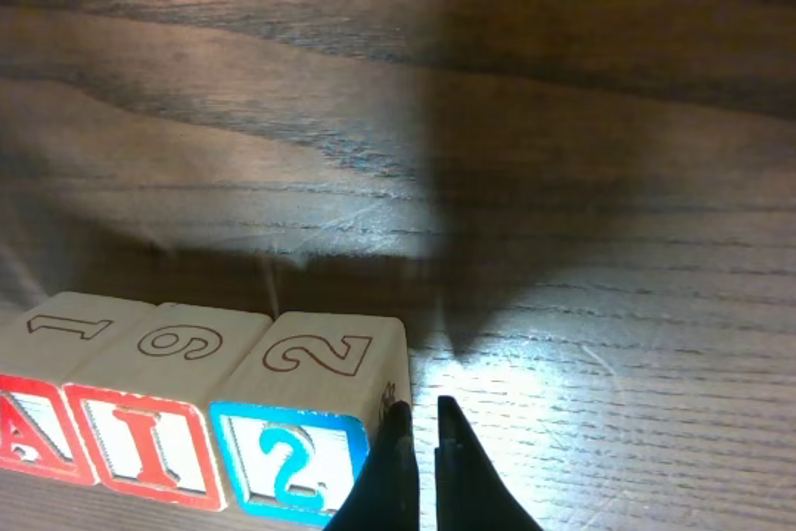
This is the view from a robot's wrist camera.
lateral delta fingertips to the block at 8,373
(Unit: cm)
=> left: 7.9 cm
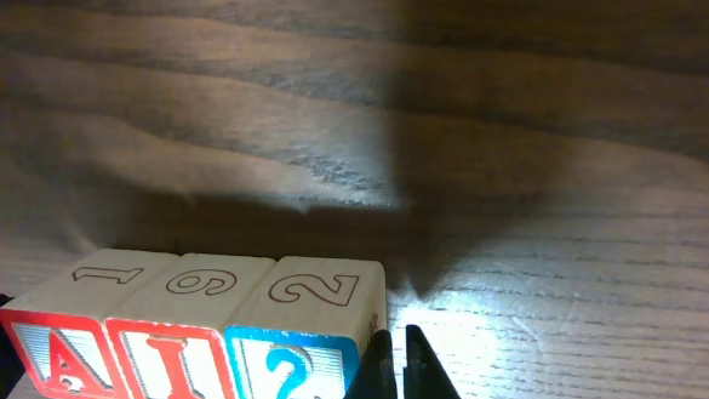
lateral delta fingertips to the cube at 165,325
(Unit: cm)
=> left: 4.8 cm
